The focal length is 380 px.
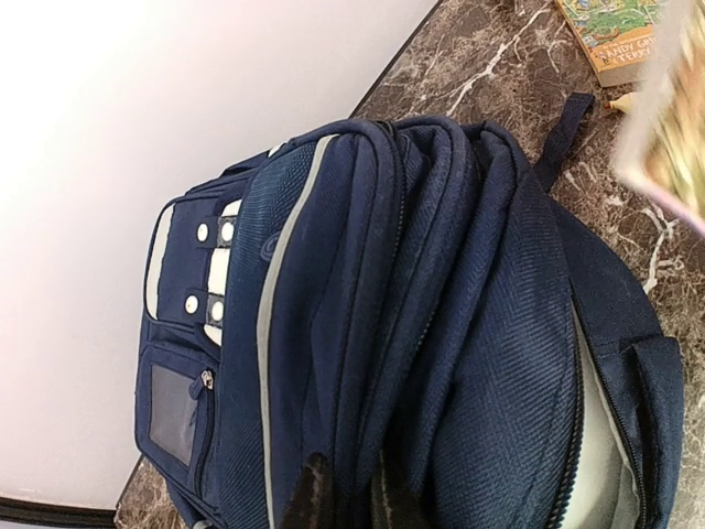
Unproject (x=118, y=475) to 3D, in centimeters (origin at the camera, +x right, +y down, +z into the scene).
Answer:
(-35.9, 33.5, 46.5)

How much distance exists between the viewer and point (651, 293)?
198 mm

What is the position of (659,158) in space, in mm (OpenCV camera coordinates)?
(250, -85, 218)

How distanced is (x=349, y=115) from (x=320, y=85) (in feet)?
0.210

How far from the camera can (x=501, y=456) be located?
2.98 inches

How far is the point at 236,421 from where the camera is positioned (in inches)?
4.67

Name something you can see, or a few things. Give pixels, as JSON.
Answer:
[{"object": "bag", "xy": [441, 331]}]

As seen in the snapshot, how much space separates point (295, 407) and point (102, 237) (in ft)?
1.148

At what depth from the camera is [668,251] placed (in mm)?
198

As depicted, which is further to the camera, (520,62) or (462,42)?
(462,42)

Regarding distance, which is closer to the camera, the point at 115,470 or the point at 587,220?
the point at 587,220

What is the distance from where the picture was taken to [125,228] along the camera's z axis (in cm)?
36.1

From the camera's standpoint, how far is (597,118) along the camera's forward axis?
263 mm

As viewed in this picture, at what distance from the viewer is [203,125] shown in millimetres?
373

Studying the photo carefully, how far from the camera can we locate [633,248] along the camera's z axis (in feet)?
0.706

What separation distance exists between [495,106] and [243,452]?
36.3 cm

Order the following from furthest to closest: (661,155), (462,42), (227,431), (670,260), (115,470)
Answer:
(115,470) → (462,42) → (661,155) → (670,260) → (227,431)
